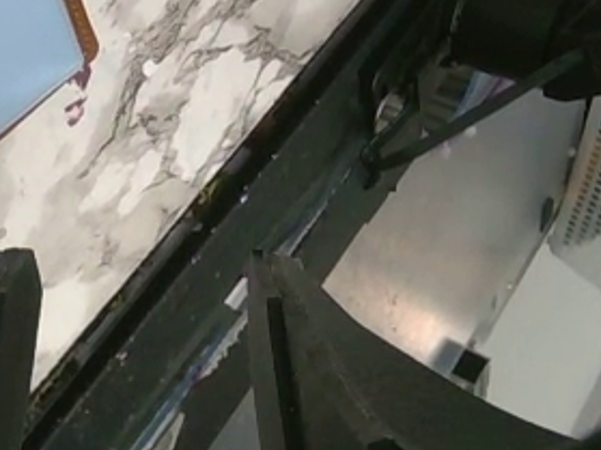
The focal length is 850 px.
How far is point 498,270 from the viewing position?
89.1 centimetres

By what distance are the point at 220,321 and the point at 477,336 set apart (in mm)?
569

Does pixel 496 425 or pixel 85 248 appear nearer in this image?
pixel 496 425

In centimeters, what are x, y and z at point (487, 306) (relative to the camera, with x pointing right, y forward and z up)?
(18.9, 91.1, -8.2)

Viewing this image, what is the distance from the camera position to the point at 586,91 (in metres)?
0.445

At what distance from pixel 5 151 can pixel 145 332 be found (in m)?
0.134

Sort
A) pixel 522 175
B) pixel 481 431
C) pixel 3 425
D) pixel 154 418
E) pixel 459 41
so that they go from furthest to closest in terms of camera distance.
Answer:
1. pixel 522 175
2. pixel 459 41
3. pixel 154 418
4. pixel 3 425
5. pixel 481 431

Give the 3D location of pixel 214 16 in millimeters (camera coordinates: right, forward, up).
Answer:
(-31, 303, 76)

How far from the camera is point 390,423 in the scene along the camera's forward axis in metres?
0.078

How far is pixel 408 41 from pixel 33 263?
0.338 m

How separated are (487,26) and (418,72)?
44 millimetres

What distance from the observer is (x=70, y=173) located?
0.268m

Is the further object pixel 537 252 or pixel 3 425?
pixel 537 252

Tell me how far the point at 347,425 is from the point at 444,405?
0.011 metres

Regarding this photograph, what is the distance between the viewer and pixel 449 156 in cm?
60.3

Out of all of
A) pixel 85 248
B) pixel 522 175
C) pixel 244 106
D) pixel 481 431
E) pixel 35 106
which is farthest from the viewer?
pixel 522 175

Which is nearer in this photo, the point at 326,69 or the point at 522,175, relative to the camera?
the point at 326,69

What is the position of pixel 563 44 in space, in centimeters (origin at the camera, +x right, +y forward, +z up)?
(13.3, 44.7, 9.3)

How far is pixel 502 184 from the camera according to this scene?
76.3 cm

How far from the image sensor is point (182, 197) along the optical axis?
1.090ft

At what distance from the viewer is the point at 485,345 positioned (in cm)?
98.8

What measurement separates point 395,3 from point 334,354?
36.5cm

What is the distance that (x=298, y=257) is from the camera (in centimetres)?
44.7
